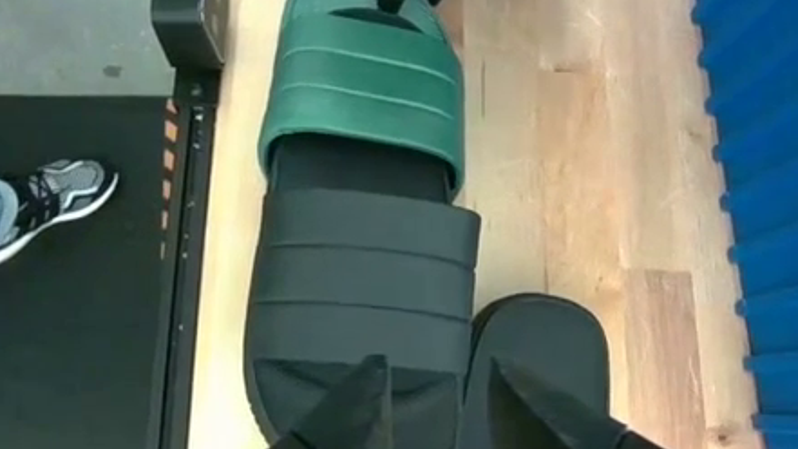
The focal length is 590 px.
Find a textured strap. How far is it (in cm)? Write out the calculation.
Pixel: (366, 84)
Endpoints: (271, 90), (462, 112)
Size in pixels = sqrt((462 - 271)^2 + (112 - 90)^2) = 192 px
Actual size ≈ 9.2 cm
Depth = focal length * actual size / size in pixels = 590 * 9.2 / 192 = 28.3 cm
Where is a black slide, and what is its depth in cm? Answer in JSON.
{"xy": [538, 330], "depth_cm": 28.7}
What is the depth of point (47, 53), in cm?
116.8
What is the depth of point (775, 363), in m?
0.31
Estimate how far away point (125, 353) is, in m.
1.05
